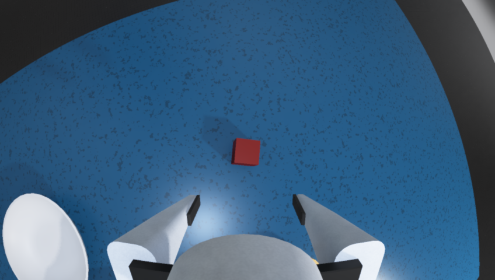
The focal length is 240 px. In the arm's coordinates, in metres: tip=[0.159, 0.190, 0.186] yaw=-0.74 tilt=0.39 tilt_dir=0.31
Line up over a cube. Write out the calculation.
Cube: at (246, 152)
Where the gripper would land: (226, 191)
Gap right in the image: about 0.018 m
Gap up in the image: about 0.045 m
Image right, in the arm's axes = (cos(yaw), sin(yaw)) = (cos(-0.74), sin(-0.74)) = (0.738, -0.674)
Image up, in the arm's axes = (-sin(yaw), cos(yaw)) = (0.674, 0.738)
Move = gap right * image right + gap up * image up = 0.018 * (0.738, -0.674) + 0.045 * (0.674, 0.738) = (0.044, 0.021) m
Target = tip + move = (0.159, 0.190) + (0.044, 0.021) = (0.203, 0.211) m
Distance to move = sqrt(0.044^2 + 0.021^2) = 0.049 m
Lined up already (within 0.02 m)? 0.049 >= 0.02, so no
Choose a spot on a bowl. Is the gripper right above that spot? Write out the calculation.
Bowl: at (43, 241)
Where the gripper would land: (226, 191)
Gap right in the image: about -0.254 m
Gap up in the image: about -0.083 m
Image right, in the arm's axes = (cos(yaw), sin(yaw)) = (cos(-0.74), sin(-0.74)) = (0.738, -0.674)
Image up, in the arm's axes = (-sin(yaw), cos(yaw)) = (0.674, 0.738)
Move = gap right * image right + gap up * image up = -0.254 * (0.738, -0.674) + (-0.083) * (0.674, 0.738) = (-0.243, 0.110) m
Target = tip + move = (0.159, 0.190) + (-0.243, 0.110) = (-0.084, 0.300) m
Distance to move = sqrt((-0.243)^2 + 0.110^2) = 0.267 m
Lined up (within 0.02 m)? 0.267 >= 0.02, so no
